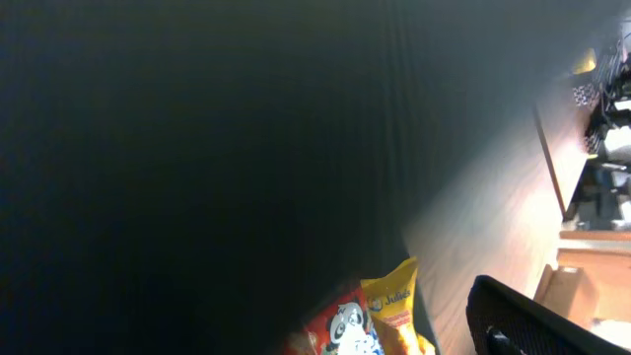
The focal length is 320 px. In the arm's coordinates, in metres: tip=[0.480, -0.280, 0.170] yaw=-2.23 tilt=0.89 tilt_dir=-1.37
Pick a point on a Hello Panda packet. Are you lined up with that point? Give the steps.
Hello Panda packet: at (338, 333)
Going straight down, the gripper lands at: (164, 255)
Gap right in the picture ≈ 0.084 m
Gap up in the picture ≈ -0.046 m
Picture right, in the arm's axes = (cos(yaw), sin(yaw)) = (cos(-2.23), sin(-2.23)) = (-0.612, -0.790)
Picture up, in the arm's axes = (-sin(yaw), cos(yaw)) = (0.790, -0.612)
Move = gap right * picture right + gap up * picture up = 0.084 * (-0.612, -0.790) + (-0.046) * (0.790, -0.612) = (-0.088, -0.038) m
New position = tip + move = (0.480, -0.280) + (-0.088, -0.038) = (0.392, -0.318) m
Length of the move = sqrt((-0.088)^2 + (-0.038)^2) = 0.096 m
Lined up (within 0.02 m)? 0.096 >= 0.02, so no
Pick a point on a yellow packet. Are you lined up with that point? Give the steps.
Yellow packet: at (388, 291)
Going straight down, the gripper lands at: (164, 255)
Gap right in the picture ≈ 0.144 m
Gap up in the picture ≈ -0.028 m
Picture right, in the arm's axes = (cos(yaw), sin(yaw)) = (cos(-2.23), sin(-2.23)) = (-0.612, -0.790)
Picture up, in the arm's axes = (-sin(yaw), cos(yaw)) = (0.790, -0.612)
Move = gap right * picture right + gap up * picture up = 0.144 * (-0.612, -0.790) + (-0.028) * (0.790, -0.612) = (-0.110, -0.097) m
New position = tip + move = (0.480, -0.280) + (-0.110, -0.097) = (0.370, -0.377) m
Length of the move = sqrt((-0.110)^2 + (-0.097)^2) = 0.147 m
Lined up (within 0.02 m)? 0.147 >= 0.02, so no
